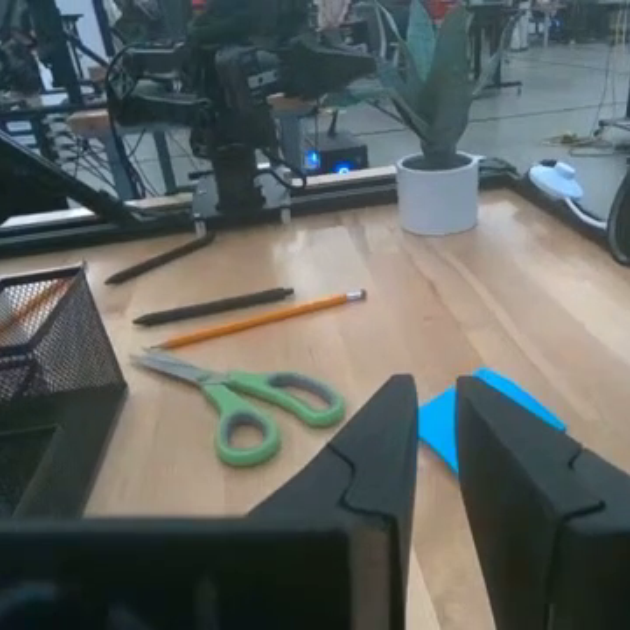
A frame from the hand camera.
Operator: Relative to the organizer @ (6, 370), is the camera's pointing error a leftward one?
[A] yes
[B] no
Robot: [B] no
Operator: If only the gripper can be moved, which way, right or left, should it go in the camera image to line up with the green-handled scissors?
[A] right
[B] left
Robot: [B] left
